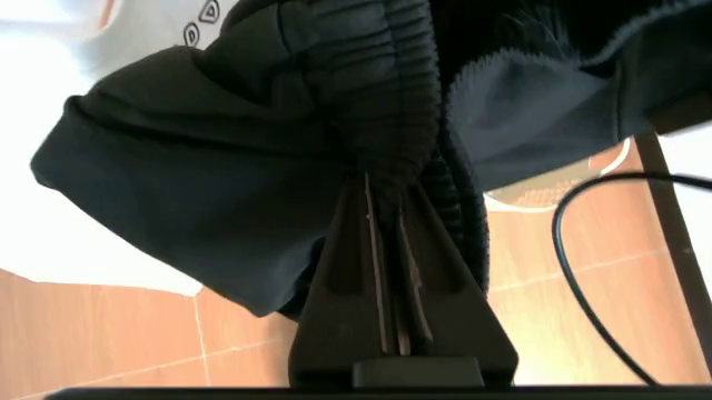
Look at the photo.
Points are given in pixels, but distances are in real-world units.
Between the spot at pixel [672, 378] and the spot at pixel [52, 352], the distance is 7 feet.
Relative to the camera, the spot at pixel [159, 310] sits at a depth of 4 feet.
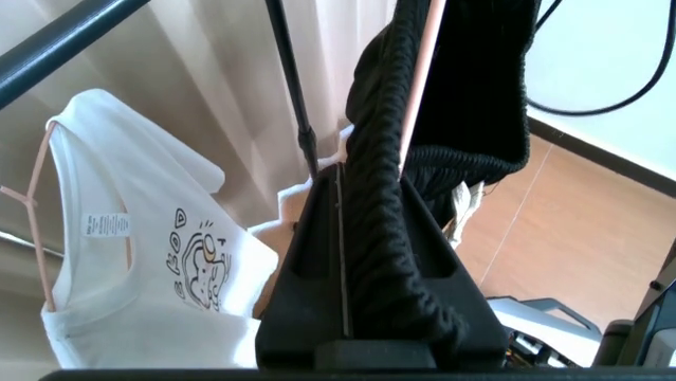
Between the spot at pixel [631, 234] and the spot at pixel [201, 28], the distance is 5 feet.
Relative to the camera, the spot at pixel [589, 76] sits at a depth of 4 feet.
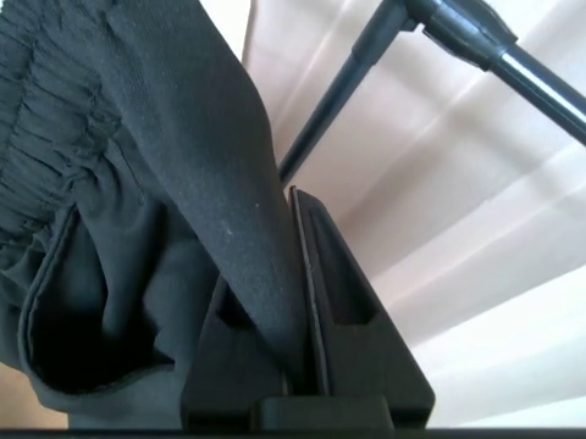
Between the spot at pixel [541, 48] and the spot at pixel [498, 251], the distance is 1 foot.
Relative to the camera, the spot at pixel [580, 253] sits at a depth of 2 feet.
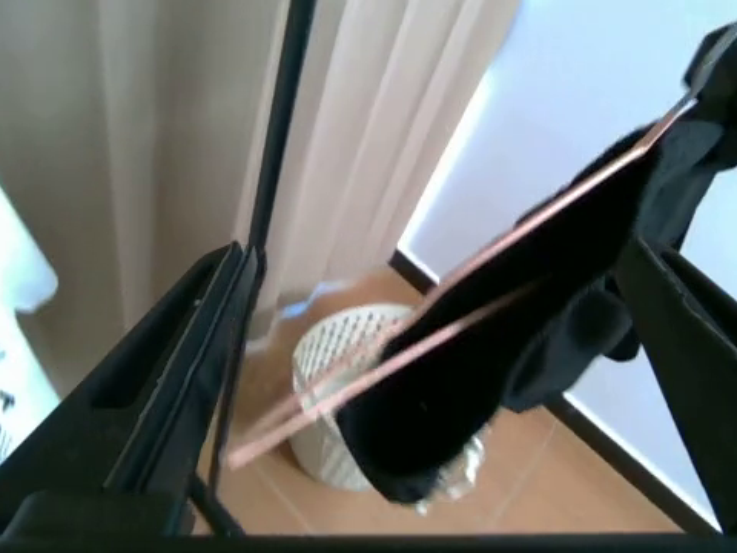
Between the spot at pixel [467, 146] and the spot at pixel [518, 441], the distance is 3 feet.
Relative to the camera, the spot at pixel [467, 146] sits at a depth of 5 feet.
